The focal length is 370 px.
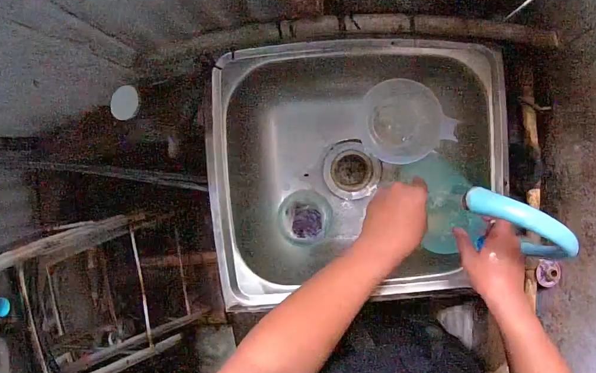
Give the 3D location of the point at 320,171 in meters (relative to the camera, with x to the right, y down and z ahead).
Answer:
(0.042, -0.027, 0.684)

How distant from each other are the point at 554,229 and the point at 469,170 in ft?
0.899

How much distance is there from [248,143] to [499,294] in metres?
0.469

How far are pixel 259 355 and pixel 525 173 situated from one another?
50.8cm

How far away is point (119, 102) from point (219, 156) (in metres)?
0.496

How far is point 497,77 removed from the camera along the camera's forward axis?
1.744 ft

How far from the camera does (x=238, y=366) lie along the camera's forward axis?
31.4 centimetres

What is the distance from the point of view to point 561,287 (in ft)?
1.588

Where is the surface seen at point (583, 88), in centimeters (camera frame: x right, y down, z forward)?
(42.0, -17.9, 42.4)

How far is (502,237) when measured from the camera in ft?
1.325

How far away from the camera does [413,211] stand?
1.396 ft

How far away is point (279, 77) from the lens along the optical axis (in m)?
0.598

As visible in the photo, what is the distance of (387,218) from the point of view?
42.4 centimetres

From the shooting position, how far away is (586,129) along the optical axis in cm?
42.1

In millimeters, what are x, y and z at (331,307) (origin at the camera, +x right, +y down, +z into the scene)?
(34, 128, 374)

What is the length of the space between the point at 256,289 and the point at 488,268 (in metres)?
0.367

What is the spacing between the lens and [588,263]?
1.347 ft
